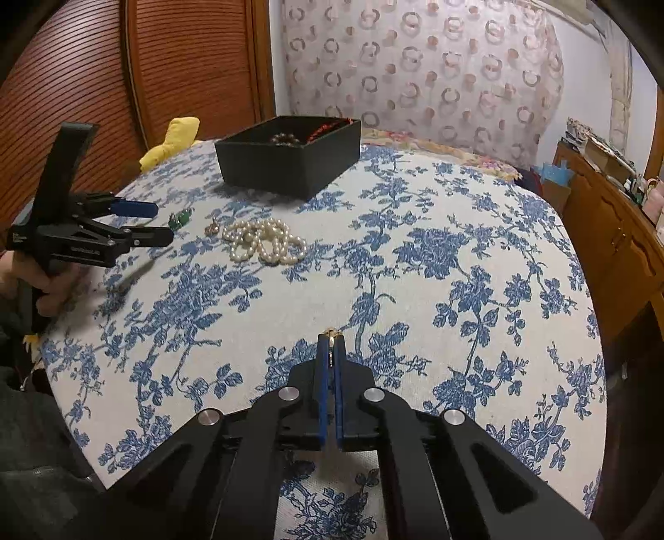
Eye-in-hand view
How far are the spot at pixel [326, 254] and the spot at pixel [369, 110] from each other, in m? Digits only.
2.130

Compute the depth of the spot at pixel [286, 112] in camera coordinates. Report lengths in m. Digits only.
2.028

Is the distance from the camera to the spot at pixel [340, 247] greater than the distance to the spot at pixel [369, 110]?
no

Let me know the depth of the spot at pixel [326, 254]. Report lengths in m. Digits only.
0.190

